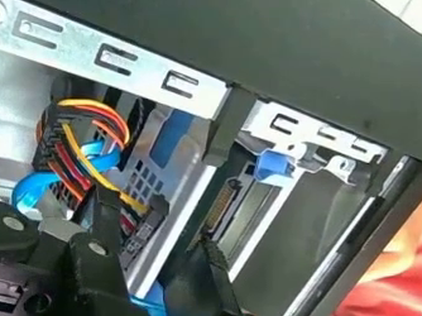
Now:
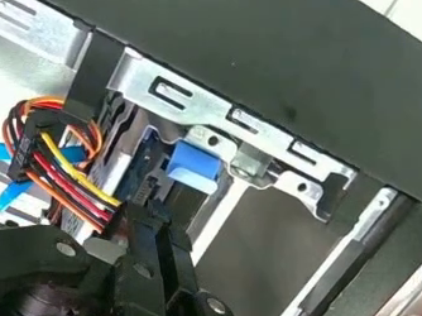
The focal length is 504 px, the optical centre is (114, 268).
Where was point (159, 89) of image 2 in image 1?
[277, 122]
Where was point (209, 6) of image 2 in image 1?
[327, 57]
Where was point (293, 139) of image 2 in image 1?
[356, 138]
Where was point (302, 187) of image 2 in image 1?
[343, 165]
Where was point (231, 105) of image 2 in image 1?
[323, 124]
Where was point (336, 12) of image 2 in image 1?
[405, 45]
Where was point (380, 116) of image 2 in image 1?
[416, 112]
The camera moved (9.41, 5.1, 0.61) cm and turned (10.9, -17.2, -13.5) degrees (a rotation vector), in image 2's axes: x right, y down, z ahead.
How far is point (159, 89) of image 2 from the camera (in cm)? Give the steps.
Match in image 1: (277, 122)
Lens distortion: small
Corrected for the turn = (277, 122) rotated by (-10.9, 17.2, 13.5) degrees = (483, 272)
Disparity in x = 483 - 159 = 324 px
Pixels from centre = 483 - 114 = 369 px
Depth = (focal length * move right - pixels from centre * move ahead) / disparity = (504 * 9.41 - 369 * 0.61) / 324 = (4742.64 - 225.09) / 324 = 4517.55 / 324 = 13.9 cm
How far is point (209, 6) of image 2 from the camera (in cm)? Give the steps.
Match in image 1: (327, 57)
Lens distortion: small
Corrected for the turn = (327, 57) rotated by (-10.9, 17.2, 13.5) degrees = (560, 212)
Disparity in x = 560 - 209 = 351 px
Pixels from centre = 560 - 114 = 446 px
Depth = (focal length * move right - pixels from centre * move ahead) / disparity = (504 * 9.41 - 446 * 0.61) / 351 = (4742.64 - 272.06) / 351 = 4470.58 / 351 = 12.7 cm
